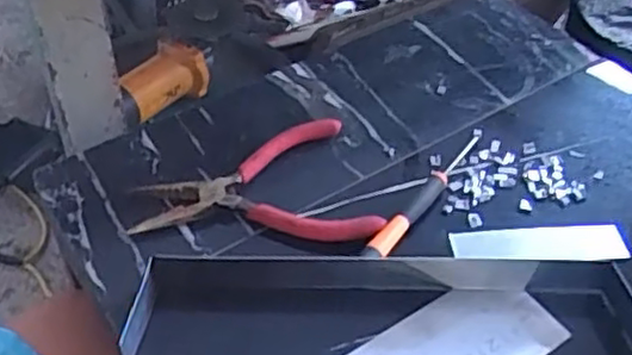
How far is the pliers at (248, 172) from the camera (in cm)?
48.4
